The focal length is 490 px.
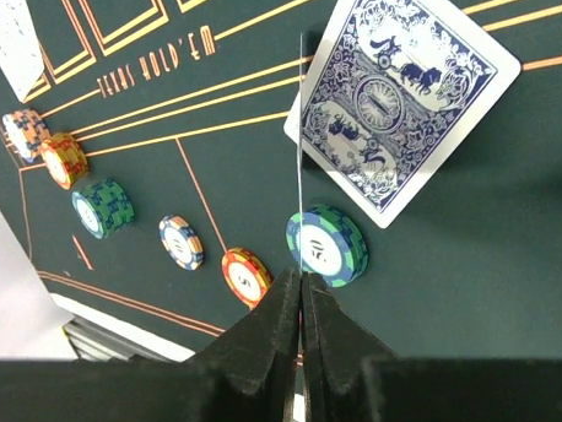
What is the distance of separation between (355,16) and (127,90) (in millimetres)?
179

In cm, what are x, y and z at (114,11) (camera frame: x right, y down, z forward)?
(-8.9, -10.8, 26.7)

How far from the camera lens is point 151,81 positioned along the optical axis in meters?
0.274

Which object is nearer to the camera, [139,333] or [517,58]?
[517,58]

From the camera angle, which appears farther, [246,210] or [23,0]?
[23,0]

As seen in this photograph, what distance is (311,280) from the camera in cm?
13.4

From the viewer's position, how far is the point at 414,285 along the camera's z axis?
0.204 meters

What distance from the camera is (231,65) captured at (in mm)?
221

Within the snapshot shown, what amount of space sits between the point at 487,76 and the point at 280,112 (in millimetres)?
94

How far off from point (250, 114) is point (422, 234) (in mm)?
96

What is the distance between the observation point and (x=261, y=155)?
0.235 meters

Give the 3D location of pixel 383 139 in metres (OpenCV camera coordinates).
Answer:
(0.038, -0.027, 0.179)

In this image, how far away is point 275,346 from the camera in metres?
0.087

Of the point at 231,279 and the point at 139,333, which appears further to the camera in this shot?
the point at 139,333

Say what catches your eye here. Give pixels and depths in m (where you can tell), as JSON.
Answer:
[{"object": "single card", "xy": [301, 149]}, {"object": "red chip", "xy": [246, 275], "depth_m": 0.288}, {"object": "teal chip", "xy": [329, 244], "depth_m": 0.215}, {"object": "blue-backed card", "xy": [399, 99], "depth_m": 0.166}]

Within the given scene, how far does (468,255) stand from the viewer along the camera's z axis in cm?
17.6

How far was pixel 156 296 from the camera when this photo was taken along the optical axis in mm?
434

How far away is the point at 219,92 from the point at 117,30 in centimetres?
8.4
